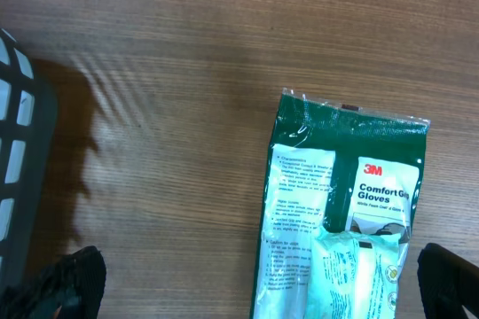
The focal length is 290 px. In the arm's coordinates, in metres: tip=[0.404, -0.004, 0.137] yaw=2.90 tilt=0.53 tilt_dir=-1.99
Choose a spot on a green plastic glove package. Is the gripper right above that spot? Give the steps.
Green plastic glove package: at (348, 150)
Going straight down, the gripper lands at: (249, 211)
Offset right in the picture ~ 0.078 m
Offset up in the picture ~ 0.052 m
Picture right, in the arm's axes = (cos(yaw), sin(yaw)) = (cos(2.90), sin(2.90)) = (-0.971, 0.239)
Picture up, in the arm's axes = (-sin(yaw), cos(yaw)) = (-0.239, -0.971)
Move = offset right * picture right + offset up * picture up = 0.078 * (-0.971, 0.239) + 0.052 * (-0.239, -0.971) = (-0.088, -0.032) m
Target = tip + move = (0.404, -0.004) + (-0.088, -0.032) = (0.316, -0.036) m
Length of the move = sqrt((-0.088)**2 + (-0.032)**2) = 0.094 m
Lined up (within 0.02 m)? 0.094 >= 0.02, so no
